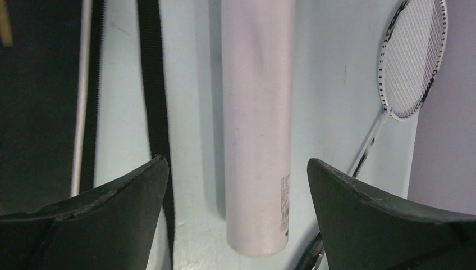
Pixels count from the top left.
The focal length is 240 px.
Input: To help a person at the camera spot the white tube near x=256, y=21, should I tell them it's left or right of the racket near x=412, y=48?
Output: Left.
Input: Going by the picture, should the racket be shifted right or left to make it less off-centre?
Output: Left.
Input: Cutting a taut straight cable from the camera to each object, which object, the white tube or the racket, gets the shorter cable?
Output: The white tube.
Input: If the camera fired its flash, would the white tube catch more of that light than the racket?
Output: Yes.
